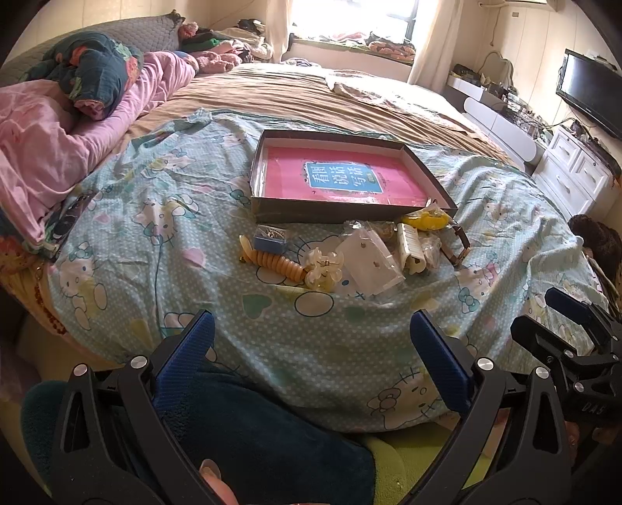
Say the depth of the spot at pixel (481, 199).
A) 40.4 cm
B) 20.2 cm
A
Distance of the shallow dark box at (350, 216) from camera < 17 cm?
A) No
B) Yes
A
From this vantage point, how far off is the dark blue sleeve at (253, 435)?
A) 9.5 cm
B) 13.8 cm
B
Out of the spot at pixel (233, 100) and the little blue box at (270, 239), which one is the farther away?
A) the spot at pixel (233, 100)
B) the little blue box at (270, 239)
A
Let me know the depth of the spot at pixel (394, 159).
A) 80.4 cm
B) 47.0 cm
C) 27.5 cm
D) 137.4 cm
B
